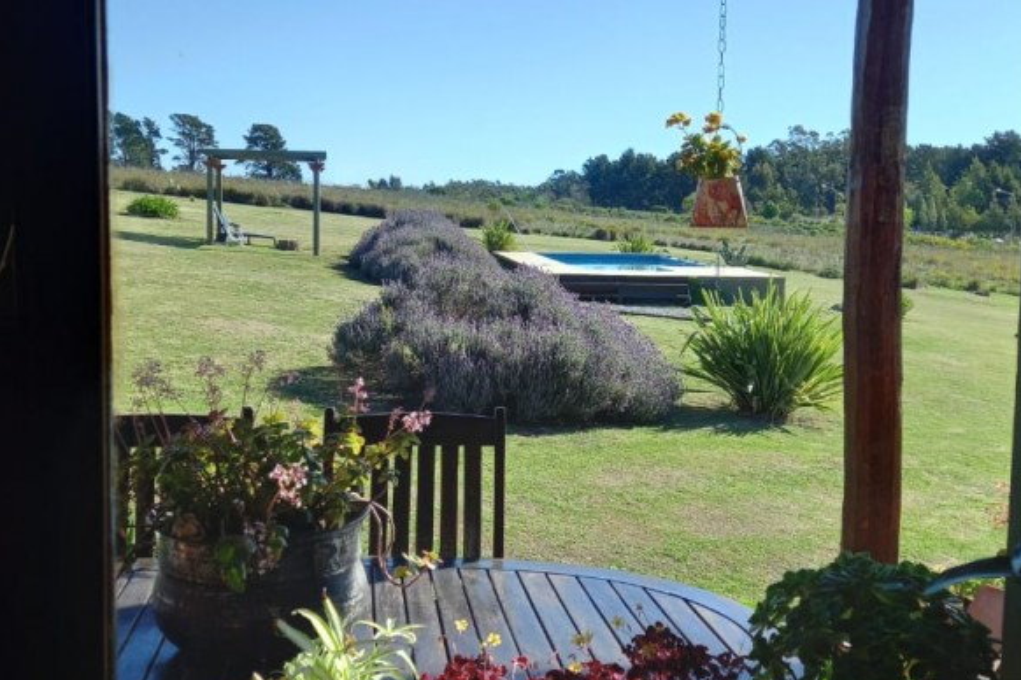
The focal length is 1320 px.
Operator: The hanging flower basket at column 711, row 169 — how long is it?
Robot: About 32 centimeters.
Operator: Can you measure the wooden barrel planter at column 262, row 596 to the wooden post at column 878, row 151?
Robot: About 177 centimeters.
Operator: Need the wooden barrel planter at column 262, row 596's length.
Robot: About 37 centimeters.
